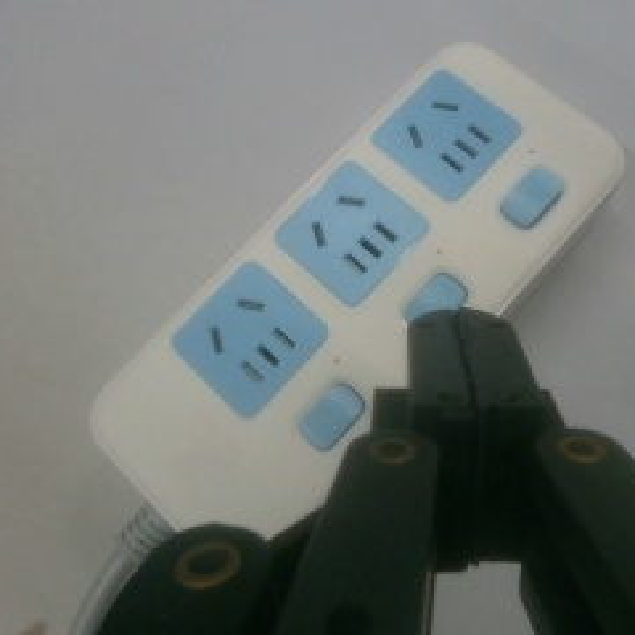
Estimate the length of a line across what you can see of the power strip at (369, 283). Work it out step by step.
Physical size ≈ 16.3 cm
Edges: (154, 503), (553, 98)
Apparent size = √((553 − 154)² + (503 − 98)²) = 569 px
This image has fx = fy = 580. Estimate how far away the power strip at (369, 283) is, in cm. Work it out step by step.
Distance from the camera = focal length × physical size ÷ apparent size = 580 × 16.3 ÷ 569 = 16.6 cm
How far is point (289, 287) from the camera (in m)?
0.165
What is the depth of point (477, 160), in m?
0.171
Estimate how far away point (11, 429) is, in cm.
19.0
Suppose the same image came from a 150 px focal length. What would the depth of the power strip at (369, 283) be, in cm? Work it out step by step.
Distance from the camera = focal length × physical size ÷ apparent size = 150 × 16.3 ÷ 569 = 4.3 cm
